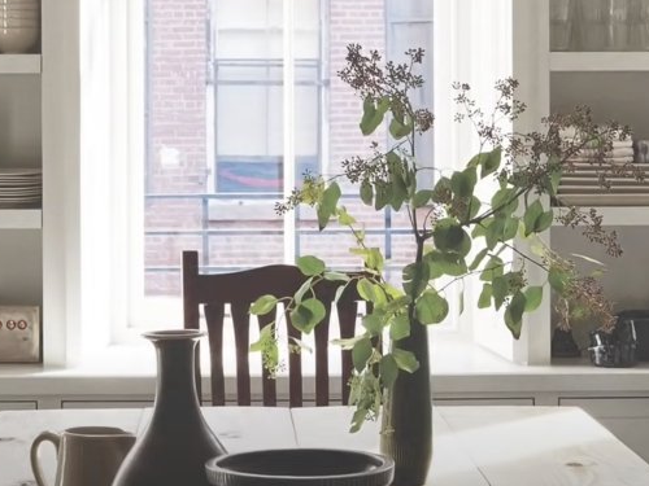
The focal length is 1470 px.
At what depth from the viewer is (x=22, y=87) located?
3635mm

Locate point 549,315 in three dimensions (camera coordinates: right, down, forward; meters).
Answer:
(0.52, 0.17, 3.44)

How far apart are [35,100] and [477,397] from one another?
1324 millimetres

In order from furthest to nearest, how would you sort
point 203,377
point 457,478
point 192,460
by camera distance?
point 203,377 → point 457,478 → point 192,460

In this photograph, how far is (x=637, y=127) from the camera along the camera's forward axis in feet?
12.2

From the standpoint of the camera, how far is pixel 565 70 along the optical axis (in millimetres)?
3425

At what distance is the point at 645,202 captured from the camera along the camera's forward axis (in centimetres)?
342

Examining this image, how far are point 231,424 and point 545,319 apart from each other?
1.19 metres

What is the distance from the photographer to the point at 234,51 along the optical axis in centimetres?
386

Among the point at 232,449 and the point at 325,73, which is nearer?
the point at 232,449

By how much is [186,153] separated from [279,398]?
2.94 feet

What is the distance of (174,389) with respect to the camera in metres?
1.44

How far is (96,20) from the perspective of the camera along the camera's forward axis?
3637mm

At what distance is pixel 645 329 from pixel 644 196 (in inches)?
12.1

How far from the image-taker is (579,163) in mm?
3348

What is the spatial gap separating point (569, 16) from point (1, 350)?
1.54 meters

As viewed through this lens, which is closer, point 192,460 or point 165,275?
point 192,460

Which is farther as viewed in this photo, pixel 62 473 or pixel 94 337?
pixel 94 337

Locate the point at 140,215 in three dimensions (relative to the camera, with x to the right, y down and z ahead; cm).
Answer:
(-48, -7, 386)

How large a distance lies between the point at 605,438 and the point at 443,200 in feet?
2.42

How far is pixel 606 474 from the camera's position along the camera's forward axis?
81.2 inches

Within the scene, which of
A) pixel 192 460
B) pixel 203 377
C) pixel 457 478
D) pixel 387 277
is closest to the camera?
pixel 192 460

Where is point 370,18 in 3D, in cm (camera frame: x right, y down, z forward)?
(12, -59, 390)
